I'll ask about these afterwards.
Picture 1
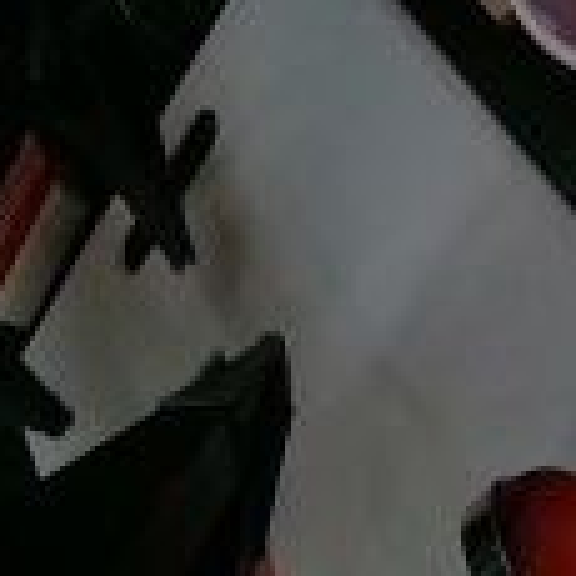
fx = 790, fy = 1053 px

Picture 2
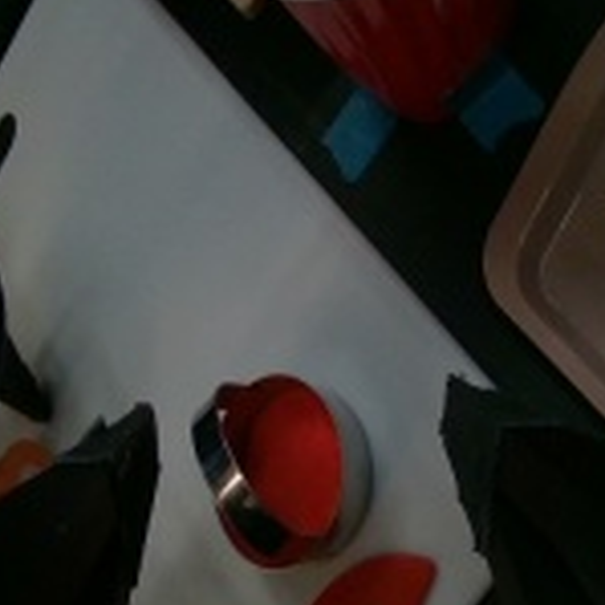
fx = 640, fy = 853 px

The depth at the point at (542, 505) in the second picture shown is 10.5 centimetres.
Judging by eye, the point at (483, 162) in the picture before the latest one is 35.7 centimetres from the camera.
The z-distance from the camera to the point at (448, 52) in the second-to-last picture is 38.4 centimetres.
